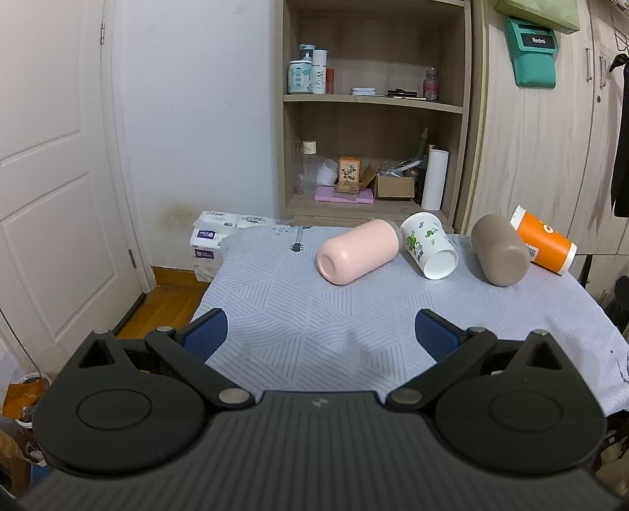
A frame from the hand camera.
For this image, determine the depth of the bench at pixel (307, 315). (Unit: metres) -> It's 0.321 metres away.
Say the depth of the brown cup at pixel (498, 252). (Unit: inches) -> Maybe 13.6 inches.
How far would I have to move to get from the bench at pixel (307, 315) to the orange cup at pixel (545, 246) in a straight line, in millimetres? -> Looks like 406 millimetres.
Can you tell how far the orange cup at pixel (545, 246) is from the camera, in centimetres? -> The camera is 38.5 centimetres from the orange cup at pixel (545, 246).
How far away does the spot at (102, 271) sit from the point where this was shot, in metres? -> It's roughly 1.073 metres from the lens.
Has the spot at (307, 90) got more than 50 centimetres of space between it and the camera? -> Yes
